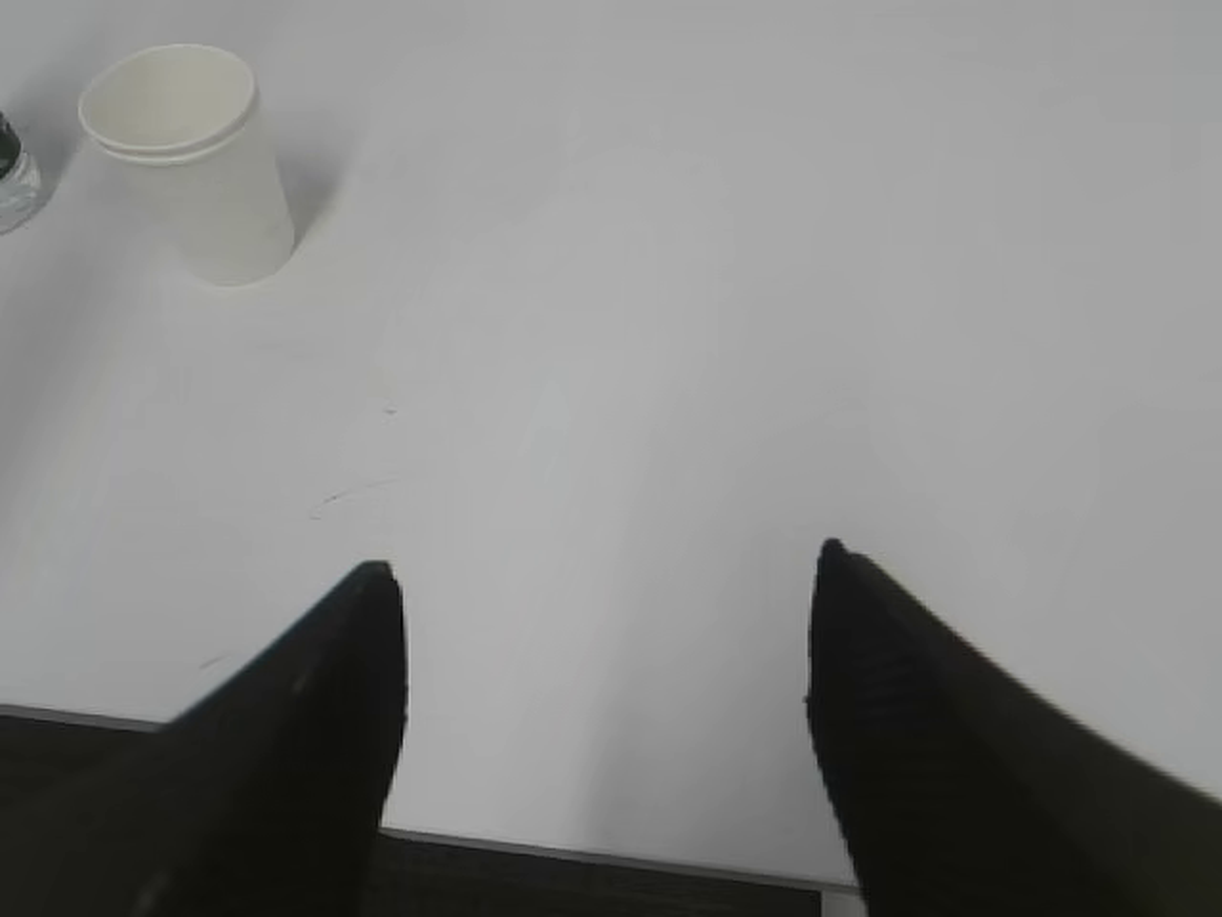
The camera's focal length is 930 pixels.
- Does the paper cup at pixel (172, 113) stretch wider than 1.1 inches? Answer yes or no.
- Yes
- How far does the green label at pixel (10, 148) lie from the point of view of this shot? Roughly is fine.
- It's about 18 inches away.
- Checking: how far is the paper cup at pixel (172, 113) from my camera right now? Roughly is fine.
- It's 17 inches away.
